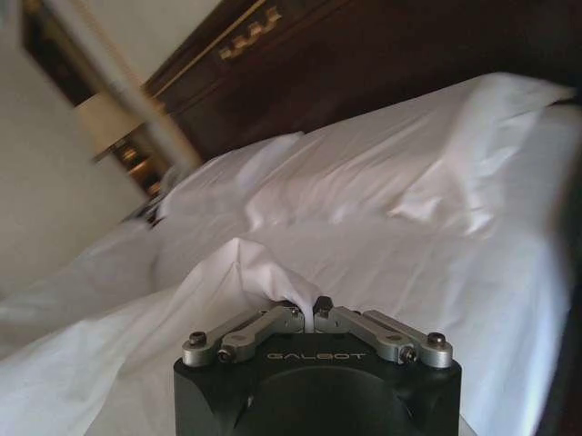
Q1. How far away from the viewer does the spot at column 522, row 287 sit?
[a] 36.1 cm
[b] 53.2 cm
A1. b

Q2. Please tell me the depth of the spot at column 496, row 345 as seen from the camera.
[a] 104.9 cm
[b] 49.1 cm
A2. b

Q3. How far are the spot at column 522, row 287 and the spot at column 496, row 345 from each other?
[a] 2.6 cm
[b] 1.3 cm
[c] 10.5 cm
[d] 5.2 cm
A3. c

